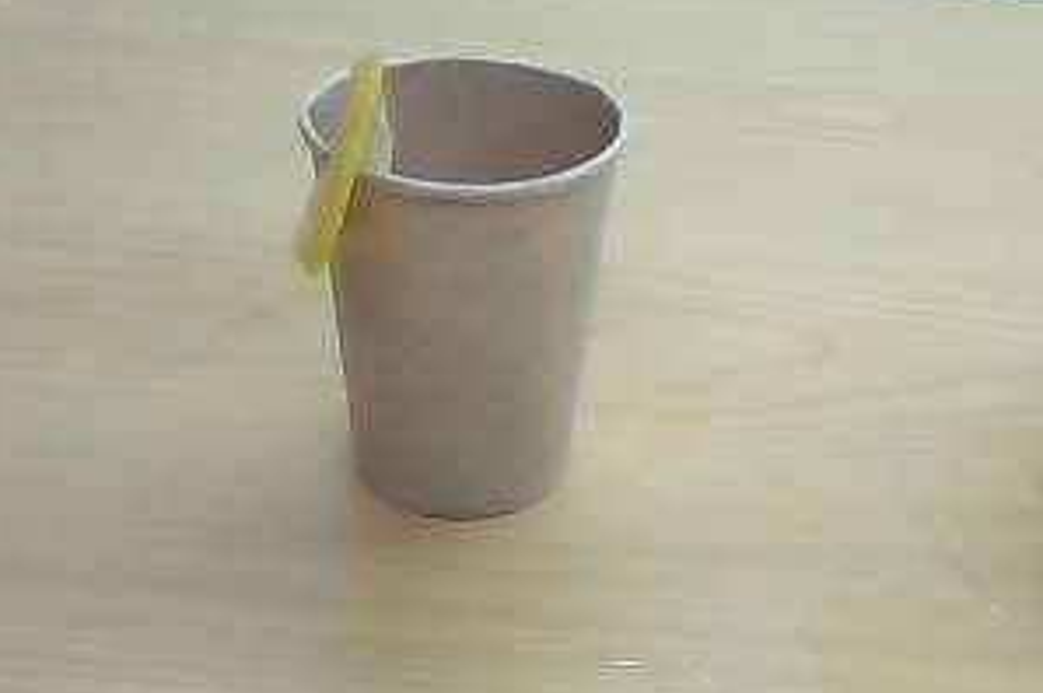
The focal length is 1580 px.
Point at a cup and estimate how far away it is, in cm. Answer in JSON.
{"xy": [467, 260], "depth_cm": 33.9}
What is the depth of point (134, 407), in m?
0.41
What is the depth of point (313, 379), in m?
0.43
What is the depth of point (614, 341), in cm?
46.2
